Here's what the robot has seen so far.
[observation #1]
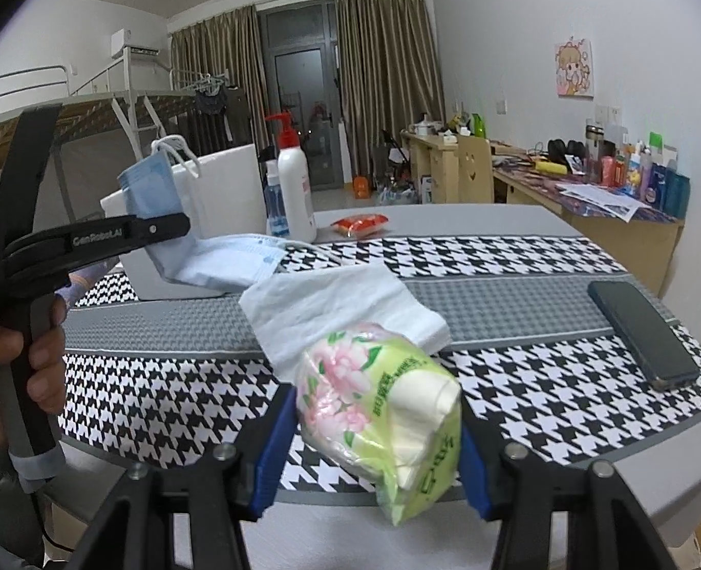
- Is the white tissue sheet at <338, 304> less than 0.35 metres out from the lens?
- Yes
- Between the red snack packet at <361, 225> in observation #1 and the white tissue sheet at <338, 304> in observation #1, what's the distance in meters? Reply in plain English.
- It's about 0.268 metres.
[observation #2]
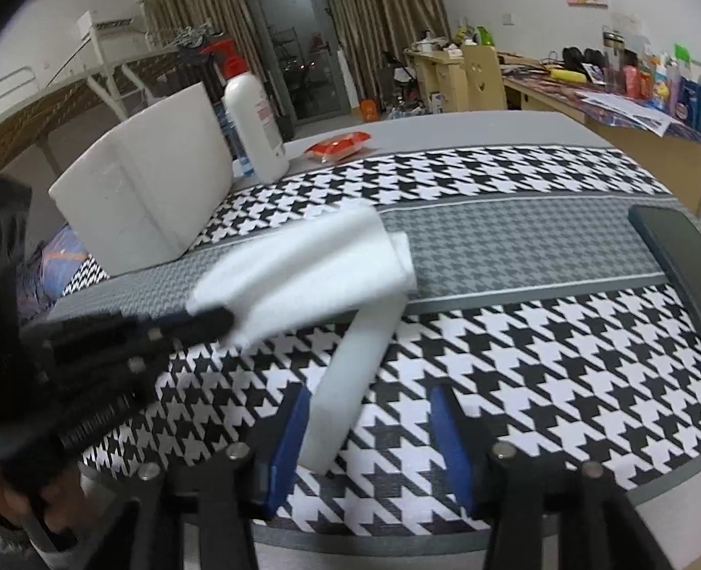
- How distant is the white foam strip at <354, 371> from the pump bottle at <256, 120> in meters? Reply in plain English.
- 0.308 metres
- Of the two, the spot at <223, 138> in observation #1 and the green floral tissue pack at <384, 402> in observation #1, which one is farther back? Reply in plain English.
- The spot at <223, 138> in observation #1 sits farther back.
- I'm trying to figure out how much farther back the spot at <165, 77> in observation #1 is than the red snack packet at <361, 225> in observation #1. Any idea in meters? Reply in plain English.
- Looks like 2.445 metres.
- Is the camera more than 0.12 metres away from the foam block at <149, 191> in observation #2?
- Yes
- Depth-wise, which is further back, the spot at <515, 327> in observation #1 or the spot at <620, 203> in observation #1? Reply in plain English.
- The spot at <620, 203> in observation #1 is more distant.
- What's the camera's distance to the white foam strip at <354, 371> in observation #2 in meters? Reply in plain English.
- The white foam strip at <354, 371> in observation #2 sits about 0.148 metres away.
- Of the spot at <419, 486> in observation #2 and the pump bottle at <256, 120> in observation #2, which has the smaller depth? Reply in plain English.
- That would be the spot at <419, 486> in observation #2.
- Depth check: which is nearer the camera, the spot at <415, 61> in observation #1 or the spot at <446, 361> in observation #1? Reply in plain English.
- The spot at <446, 361> in observation #1.
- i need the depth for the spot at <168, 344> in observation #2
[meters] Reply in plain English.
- It's roughly 0.127 metres from the lens.
